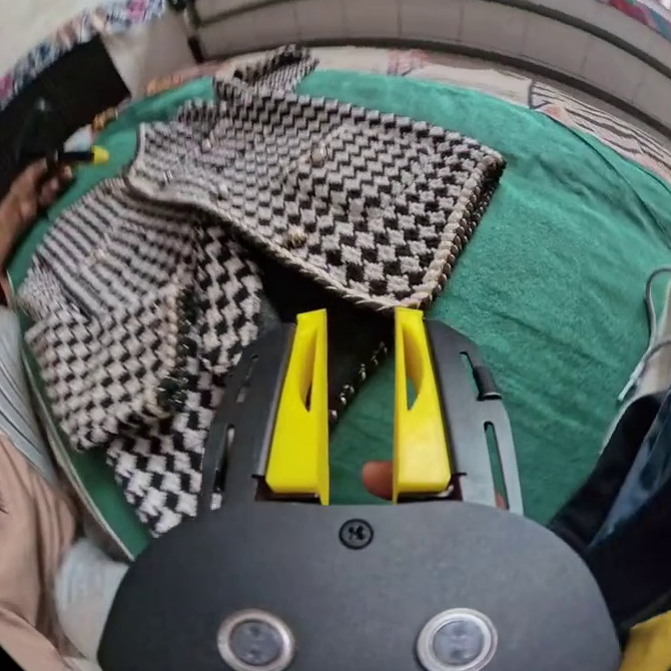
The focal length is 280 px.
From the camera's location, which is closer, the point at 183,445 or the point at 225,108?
the point at 183,445

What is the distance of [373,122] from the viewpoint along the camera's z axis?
1.184ft

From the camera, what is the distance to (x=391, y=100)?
0.400 meters

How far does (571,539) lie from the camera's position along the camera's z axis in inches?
6.16

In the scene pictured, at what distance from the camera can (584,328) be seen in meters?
0.229

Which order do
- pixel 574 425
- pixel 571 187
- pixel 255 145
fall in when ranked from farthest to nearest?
pixel 255 145 > pixel 571 187 > pixel 574 425

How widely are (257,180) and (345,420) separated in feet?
1.120

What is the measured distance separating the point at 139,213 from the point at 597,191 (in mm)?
761

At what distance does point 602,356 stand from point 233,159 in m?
0.590

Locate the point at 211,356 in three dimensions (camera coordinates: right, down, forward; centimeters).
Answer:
(-11.6, 2.0, 25.4)

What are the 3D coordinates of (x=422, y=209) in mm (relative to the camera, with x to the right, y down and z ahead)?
(95, -141, 288)

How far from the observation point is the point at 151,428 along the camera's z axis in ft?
0.856

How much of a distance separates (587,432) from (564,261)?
19.6 cm

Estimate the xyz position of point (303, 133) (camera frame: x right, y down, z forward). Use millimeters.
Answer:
(-60, -330, 396)

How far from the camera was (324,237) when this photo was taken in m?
0.284

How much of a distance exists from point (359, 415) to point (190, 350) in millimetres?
186

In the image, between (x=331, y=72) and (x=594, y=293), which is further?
(x=331, y=72)

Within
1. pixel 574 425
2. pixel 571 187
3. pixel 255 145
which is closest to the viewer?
pixel 574 425

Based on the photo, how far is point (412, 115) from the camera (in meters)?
0.376

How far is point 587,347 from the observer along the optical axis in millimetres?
223

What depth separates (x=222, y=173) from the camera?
39.3 centimetres

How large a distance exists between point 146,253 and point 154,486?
32.2 cm

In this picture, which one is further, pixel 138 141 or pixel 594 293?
pixel 138 141
